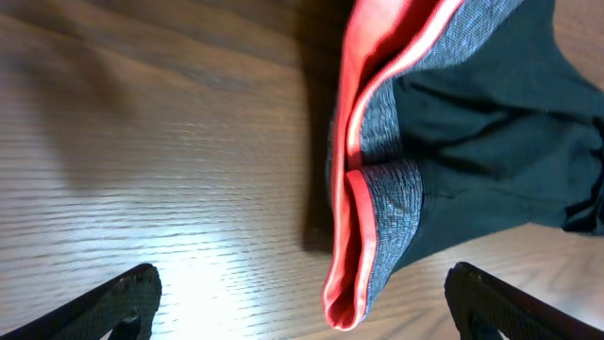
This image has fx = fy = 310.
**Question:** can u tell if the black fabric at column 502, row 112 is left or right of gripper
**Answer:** right

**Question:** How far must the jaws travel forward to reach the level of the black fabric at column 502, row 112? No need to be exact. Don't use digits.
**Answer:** fifteen centimetres

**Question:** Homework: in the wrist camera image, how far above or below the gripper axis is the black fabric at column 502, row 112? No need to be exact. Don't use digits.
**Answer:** up one centimetre

